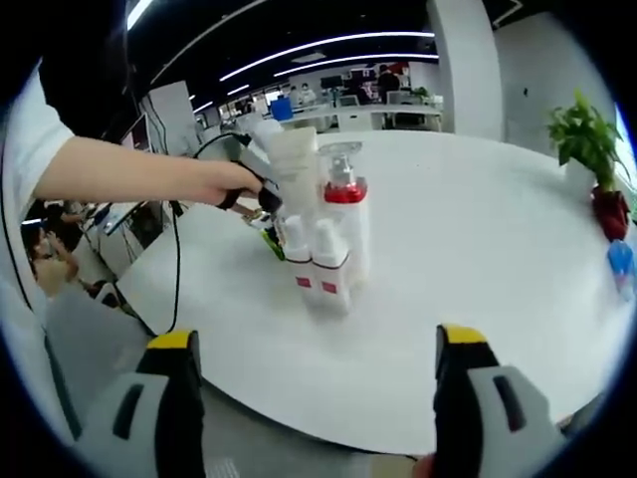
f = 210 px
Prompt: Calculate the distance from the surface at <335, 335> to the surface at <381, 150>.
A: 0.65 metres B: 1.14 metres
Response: A

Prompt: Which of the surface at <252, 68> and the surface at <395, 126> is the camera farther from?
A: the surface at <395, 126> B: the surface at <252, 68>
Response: B

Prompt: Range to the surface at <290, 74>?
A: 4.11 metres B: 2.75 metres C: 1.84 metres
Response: A

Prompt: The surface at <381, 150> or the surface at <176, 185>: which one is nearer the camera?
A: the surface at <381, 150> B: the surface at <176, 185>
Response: B

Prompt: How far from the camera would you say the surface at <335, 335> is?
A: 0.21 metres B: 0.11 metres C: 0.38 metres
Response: A

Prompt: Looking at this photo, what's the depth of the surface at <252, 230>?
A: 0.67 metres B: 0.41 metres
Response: B

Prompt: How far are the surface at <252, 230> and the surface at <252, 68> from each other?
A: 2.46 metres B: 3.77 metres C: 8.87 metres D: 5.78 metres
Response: D

